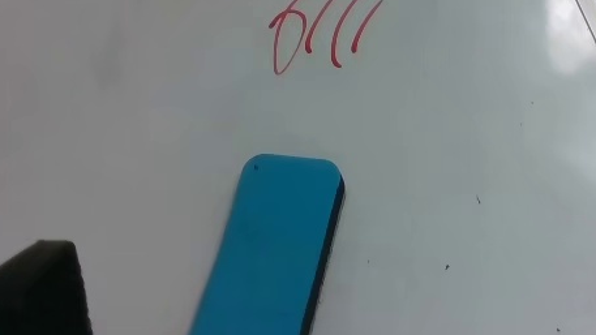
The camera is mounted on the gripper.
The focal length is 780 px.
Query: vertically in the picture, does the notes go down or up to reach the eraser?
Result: Down
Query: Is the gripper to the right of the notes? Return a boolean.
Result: True
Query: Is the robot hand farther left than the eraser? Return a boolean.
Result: False
